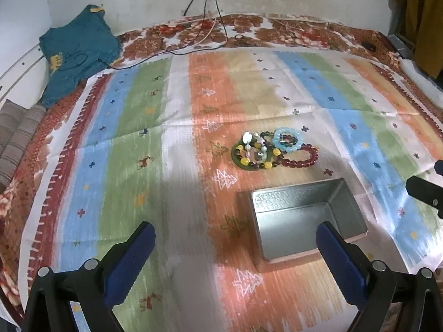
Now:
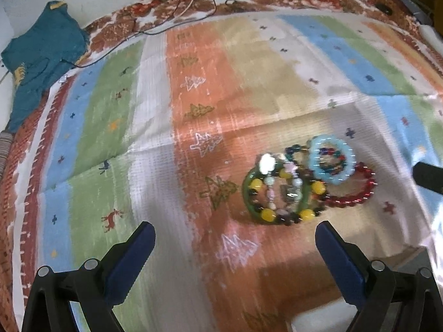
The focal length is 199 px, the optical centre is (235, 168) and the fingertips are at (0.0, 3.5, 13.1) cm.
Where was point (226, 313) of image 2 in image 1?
[213, 211]
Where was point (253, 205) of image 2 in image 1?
[236, 156]
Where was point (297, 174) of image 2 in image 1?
[264, 144]
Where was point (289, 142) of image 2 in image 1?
[263, 130]
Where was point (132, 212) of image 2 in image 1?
[161, 157]
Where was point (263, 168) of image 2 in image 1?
[245, 139]
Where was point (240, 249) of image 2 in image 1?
[226, 179]
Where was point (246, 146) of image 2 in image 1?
[236, 129]
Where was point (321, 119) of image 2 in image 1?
[286, 120]
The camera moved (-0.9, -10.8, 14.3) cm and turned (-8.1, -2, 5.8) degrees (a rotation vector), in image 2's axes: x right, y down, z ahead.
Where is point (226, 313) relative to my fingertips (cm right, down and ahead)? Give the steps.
Same point in image 1: (213, 211)
Lens distortion: too large to triangulate
Estimated depth ≈ 15.2 cm
Right of the camera ≈ -0.9 cm
Down from the camera ≈ 13.6 cm
From the fingertips = (right, down, depth) - fingertips = (-0.9, 13.6, 15.2) - (0.0, 3.5, 13.1) = (-0.9, 10.1, 2.1) cm
Between the fingers? no
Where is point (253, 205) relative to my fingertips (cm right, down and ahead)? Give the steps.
Same point in image 1: (236, 156)
Lens distortion: small
Without the rotation = (236, 156) rotated by (8.1, 2, -5.8) degrees = (240, 127)
Shift in y = 127 - 205 = -78 px
Pixels from centre = 127 - 168 = -41 px
Depth = (focal length · move down - pixels from centre · move ahead) / shift = (199 · (-10.8) - (-41) · 14.3) / (-78) = (-2149.2 - (-586.3)) / (-78) = -1562.9 / (-78) = 20.0 cm
Right of the camera = (x - centre x) · depth / focal length = (253 - 235) · 20.0 / 199 = 1.8 cm
Down from the camera = (y - centre y) · depth / focal length = (205 - 168) · 20.0 / 199 = 3.7 cm
From the fingertips = (right, down, depth) - fingertips = (1.8, 3.7, 20.0) - (0.0, 3.5, 13.1) = (1.8, 0.2, 6.9) cm
Between the fingers? no
